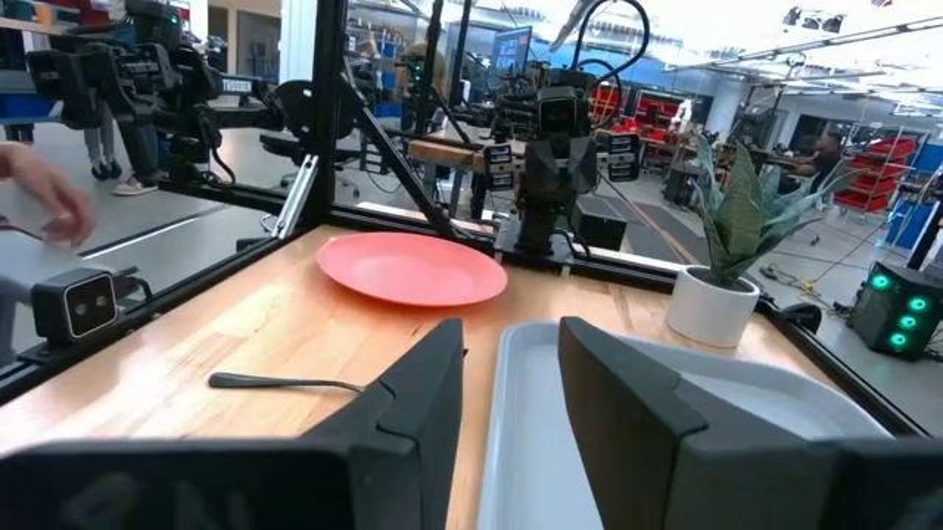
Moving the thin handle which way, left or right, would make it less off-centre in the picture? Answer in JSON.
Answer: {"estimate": "right"}
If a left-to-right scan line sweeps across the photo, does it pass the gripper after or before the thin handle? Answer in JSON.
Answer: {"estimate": "after"}
